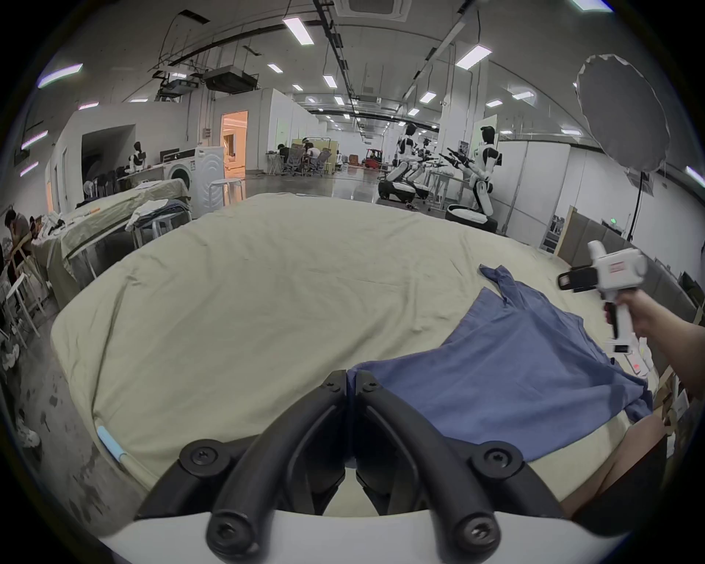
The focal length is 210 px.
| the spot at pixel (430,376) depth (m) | 0.193 |
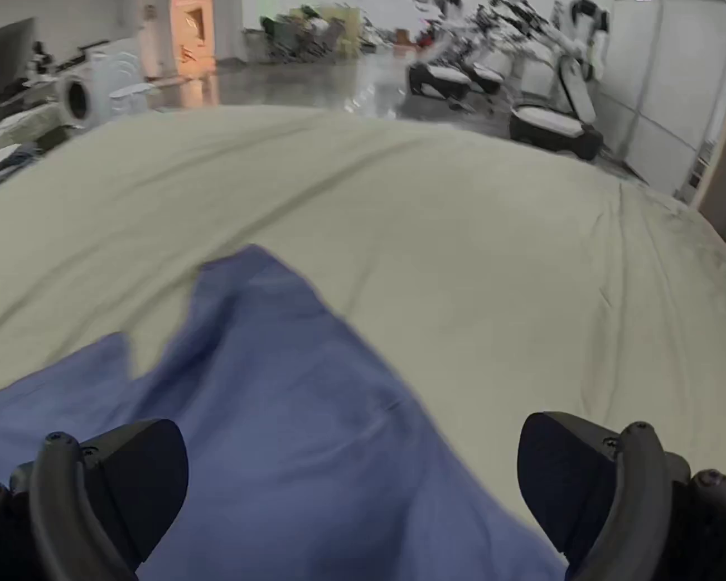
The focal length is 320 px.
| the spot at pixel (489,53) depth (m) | 3.517 |
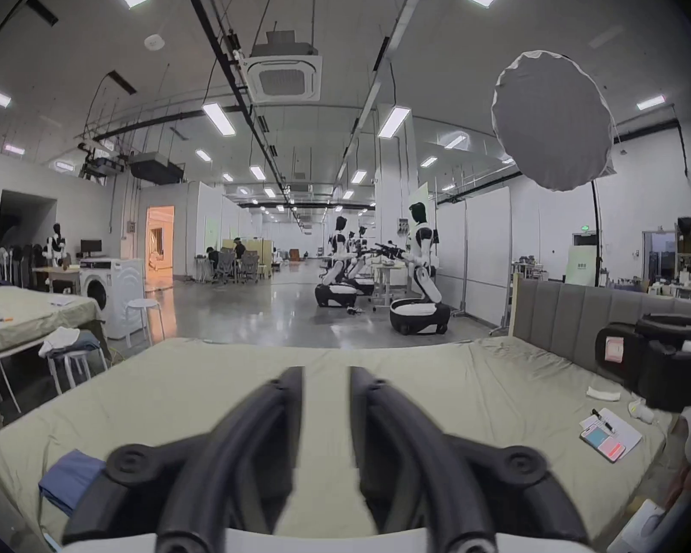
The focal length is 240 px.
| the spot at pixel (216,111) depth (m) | 3.181 |
